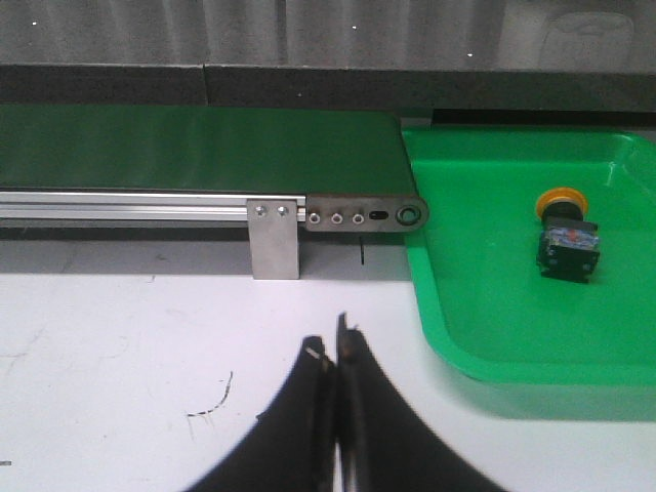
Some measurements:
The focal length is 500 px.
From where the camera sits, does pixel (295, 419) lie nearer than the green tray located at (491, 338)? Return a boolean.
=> true
